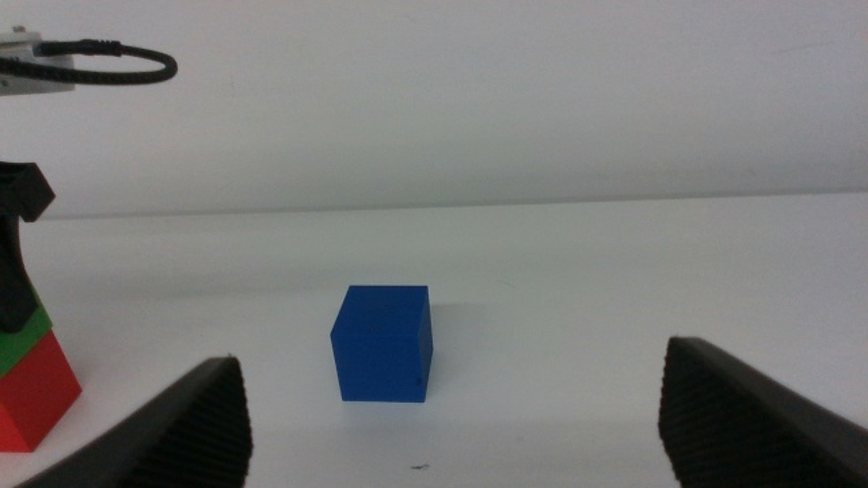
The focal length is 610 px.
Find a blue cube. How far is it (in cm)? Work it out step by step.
Pixel: (383, 343)
Edges: (381, 286), (381, 401)
Apparent size = 401 - 286 = 115 px
True size: about 6.8 cm
Distance = focal length * true size / apparent size = 610 * 6.8 / 115 = 36.1 cm
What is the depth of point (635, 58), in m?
0.58
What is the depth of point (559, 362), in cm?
38.9
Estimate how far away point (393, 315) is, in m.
0.35
